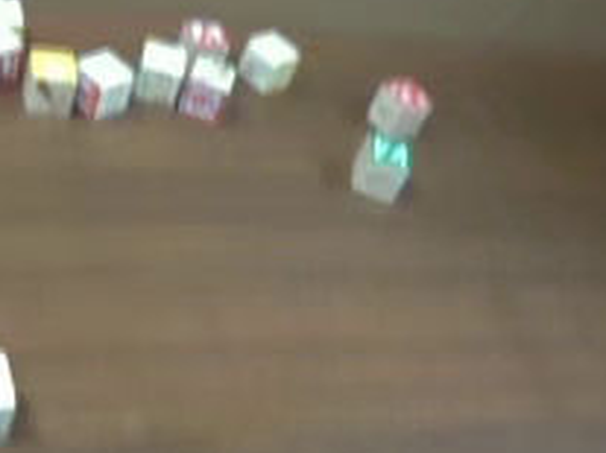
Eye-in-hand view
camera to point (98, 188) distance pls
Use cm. About 58.3 centimeters from the camera.
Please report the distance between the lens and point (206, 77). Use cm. It's 66.1 centimeters away.
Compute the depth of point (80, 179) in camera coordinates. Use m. Estimated at 0.584 meters.
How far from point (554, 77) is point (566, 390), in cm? It comes to 37.5 centimeters.
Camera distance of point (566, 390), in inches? Around 24.0 inches.
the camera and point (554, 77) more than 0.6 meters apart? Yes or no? Yes
